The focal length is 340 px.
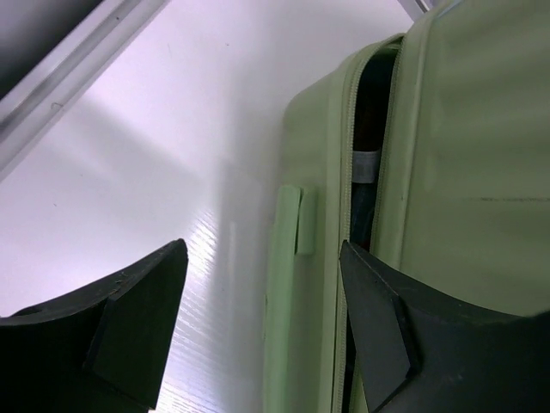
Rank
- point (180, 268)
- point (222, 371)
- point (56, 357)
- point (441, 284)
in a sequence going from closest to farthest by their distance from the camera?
point (56, 357)
point (180, 268)
point (441, 284)
point (222, 371)

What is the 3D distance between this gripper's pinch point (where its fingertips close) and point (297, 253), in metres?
0.08

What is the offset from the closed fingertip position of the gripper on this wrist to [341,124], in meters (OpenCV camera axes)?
(0.044, -0.067, 0.050)

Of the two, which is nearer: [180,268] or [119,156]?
[180,268]

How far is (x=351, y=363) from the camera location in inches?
8.16

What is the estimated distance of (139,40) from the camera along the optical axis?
0.851 feet

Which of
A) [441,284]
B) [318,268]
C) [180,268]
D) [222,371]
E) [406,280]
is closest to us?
[406,280]

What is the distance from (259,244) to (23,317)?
9.51 inches

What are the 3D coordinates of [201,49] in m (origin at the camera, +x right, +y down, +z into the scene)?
(-0.064, -0.131, 0.279)

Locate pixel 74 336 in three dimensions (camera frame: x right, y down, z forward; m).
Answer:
(-0.042, 0.027, 0.068)

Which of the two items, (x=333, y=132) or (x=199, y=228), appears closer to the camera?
(x=333, y=132)

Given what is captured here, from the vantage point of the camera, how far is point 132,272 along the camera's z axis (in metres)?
0.10

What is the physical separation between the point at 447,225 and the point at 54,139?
26.6 cm

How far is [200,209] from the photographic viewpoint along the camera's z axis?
284mm

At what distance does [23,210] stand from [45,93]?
0.09m

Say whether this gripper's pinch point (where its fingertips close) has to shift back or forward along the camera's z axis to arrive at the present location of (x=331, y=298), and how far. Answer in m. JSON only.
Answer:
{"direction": "forward", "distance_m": 0.056}

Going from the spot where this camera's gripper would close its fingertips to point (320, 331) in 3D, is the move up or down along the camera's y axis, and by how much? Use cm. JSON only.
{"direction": "down", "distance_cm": 6.0}

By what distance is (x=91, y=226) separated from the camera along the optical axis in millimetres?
252

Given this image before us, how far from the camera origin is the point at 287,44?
0.31 metres

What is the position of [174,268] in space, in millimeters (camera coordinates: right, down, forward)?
(-41, 24, 131)

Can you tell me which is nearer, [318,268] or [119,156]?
[318,268]

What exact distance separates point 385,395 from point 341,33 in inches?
13.04

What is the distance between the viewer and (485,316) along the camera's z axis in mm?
66

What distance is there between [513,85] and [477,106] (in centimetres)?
1.8

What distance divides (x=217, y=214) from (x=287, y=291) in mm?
97

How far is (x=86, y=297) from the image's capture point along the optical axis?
8.5cm

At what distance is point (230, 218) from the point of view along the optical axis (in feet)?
0.97
